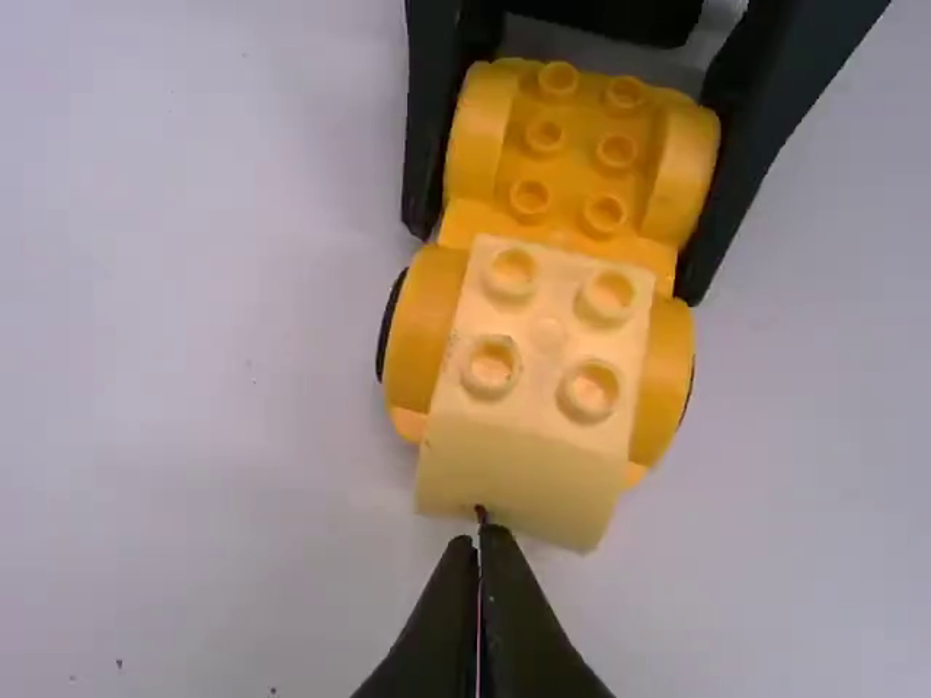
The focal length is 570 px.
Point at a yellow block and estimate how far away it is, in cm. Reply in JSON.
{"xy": [531, 413], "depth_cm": 9.1}
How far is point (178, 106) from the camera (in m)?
0.154
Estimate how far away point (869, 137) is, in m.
0.159
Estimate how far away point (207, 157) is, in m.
0.150
